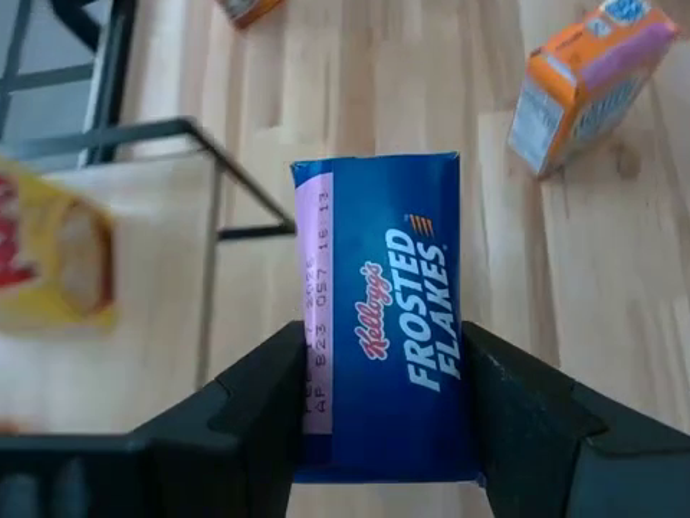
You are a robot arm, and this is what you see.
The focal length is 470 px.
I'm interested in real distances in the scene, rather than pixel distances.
The segment joining the spot at (193, 167) and the spot at (288, 88) has a length of 22 cm.
In this image, the depth of the spot at (0, 85) is roughly 189 cm.
In camera coordinates, the spot at (193, 167) has a depth of 28 cm.
Looking through the camera, the spot at (33, 102) is about 181 cm away.
For the spot at (634, 334) versus the spot at (0, 392), the deeper object is the spot at (634, 334).
The spot at (288, 88) has a depth from the camera of 46 cm.
The spot at (62, 42) and the spot at (0, 392) are 209 cm apart.
The estimated depth of the spot at (62, 42) from the camera is 187 cm.
